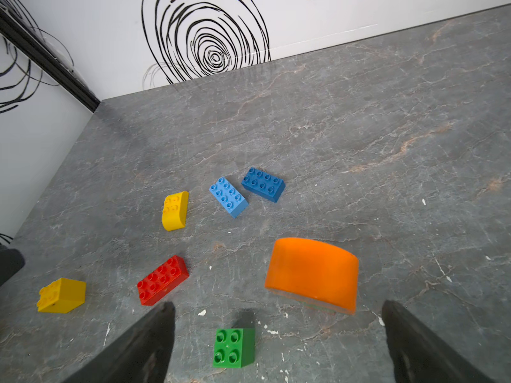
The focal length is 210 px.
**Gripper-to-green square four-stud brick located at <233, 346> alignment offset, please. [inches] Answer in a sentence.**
Move 1.9 inches left and 5.7 inches down.

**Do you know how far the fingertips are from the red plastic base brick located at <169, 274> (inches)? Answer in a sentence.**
The fingertips are 10.4 inches from the red plastic base brick located at <169, 274>.

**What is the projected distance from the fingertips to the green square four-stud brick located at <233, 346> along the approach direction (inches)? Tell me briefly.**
Approx. 2.7 inches.

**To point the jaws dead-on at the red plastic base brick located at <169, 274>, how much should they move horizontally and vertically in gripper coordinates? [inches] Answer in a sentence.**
The in-plane displacement from the gripper axis to the red plastic base brick located at <169, 274> amounts to 6.1 inches left and 5.7 inches down.

